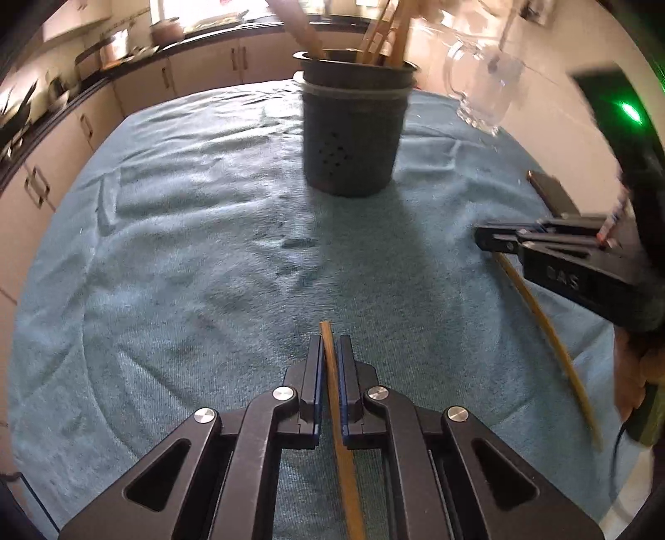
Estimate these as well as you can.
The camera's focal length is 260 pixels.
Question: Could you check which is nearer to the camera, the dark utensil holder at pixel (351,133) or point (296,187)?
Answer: The dark utensil holder at pixel (351,133).

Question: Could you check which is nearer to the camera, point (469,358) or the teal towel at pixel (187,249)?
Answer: Point (469,358).

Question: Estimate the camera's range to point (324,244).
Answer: 16.5cm.

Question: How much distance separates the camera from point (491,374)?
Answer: 12.7cm.

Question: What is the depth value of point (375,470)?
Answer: 9.9cm.

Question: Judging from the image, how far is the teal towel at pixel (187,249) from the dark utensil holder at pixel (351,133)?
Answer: 13.3cm.

